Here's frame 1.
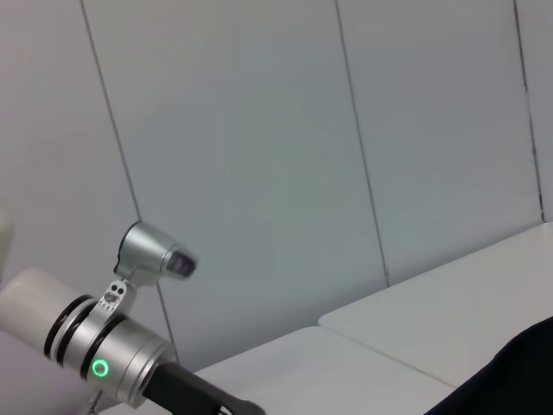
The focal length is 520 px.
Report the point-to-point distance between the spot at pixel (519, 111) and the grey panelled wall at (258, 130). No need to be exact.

approx. 550mm

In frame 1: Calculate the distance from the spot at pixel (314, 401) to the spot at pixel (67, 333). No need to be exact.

approx. 295mm

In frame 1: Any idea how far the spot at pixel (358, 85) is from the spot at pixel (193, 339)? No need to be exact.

approx. 503mm

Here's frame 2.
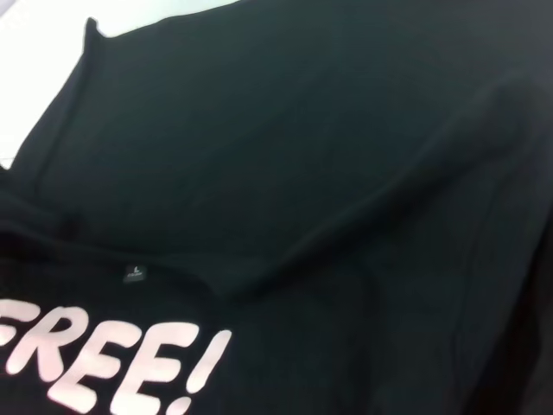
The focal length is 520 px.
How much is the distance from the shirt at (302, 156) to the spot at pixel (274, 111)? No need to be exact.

approx. 63mm

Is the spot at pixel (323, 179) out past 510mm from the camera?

nope

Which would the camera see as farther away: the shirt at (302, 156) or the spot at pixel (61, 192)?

the spot at pixel (61, 192)

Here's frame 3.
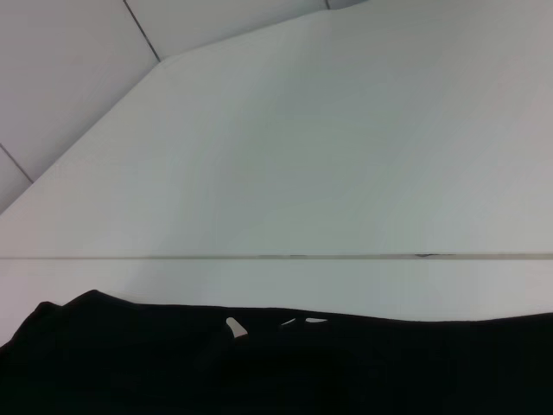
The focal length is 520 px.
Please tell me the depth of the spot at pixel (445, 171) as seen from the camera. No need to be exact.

approx. 451mm

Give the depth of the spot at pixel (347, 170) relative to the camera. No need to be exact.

approx. 516mm

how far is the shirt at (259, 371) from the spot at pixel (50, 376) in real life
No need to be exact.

approx. 209mm

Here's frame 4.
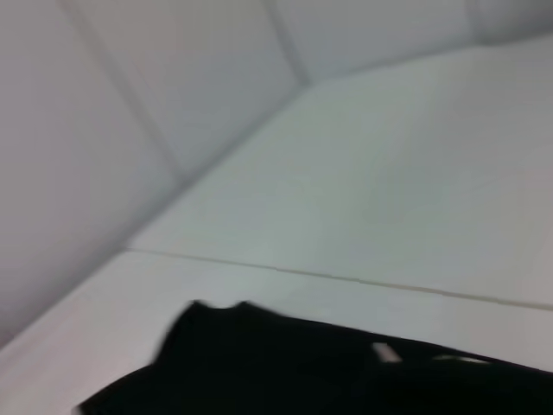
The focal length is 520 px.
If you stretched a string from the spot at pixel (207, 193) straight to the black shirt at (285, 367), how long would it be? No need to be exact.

approx. 505mm

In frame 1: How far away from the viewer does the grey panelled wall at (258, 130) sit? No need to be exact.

approx. 841mm

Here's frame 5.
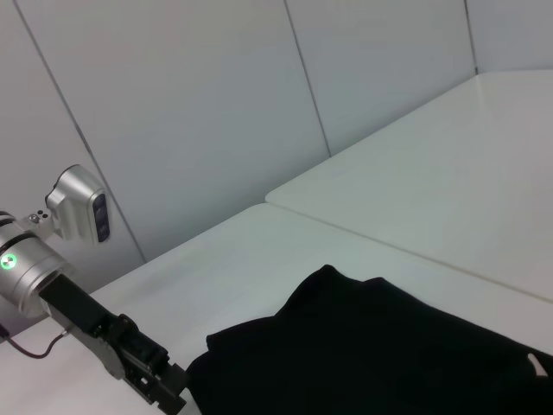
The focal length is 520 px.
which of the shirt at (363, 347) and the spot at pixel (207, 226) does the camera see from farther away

the spot at pixel (207, 226)

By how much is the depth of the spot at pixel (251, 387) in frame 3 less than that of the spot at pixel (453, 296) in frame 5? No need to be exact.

154mm

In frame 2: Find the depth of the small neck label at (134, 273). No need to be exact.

approx. 333mm

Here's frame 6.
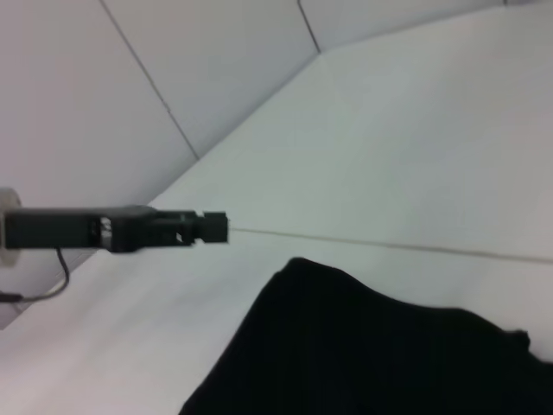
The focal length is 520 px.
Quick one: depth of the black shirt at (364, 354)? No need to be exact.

approx. 394mm

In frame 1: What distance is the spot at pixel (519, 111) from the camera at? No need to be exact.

approx. 1044mm

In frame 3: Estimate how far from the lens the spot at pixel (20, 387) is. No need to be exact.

approx. 462mm

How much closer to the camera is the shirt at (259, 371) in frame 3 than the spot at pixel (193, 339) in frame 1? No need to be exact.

474mm

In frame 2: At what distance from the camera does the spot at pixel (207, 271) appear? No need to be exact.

approx. 309mm

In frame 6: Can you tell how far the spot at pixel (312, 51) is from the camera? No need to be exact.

approx. 1158mm

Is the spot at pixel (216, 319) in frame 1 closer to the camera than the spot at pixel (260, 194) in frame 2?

nope

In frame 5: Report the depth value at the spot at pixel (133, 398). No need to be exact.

approx. 532mm

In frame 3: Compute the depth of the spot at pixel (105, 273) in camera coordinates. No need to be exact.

approx. 562mm

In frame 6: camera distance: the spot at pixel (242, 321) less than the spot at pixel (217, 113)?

yep

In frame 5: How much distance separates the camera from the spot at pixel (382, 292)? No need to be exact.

approx. 542mm

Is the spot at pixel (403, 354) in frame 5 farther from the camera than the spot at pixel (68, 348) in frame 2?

yep

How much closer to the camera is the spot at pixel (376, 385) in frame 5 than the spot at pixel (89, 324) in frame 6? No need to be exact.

203mm

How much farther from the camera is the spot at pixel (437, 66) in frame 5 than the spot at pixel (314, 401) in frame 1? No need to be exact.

475mm

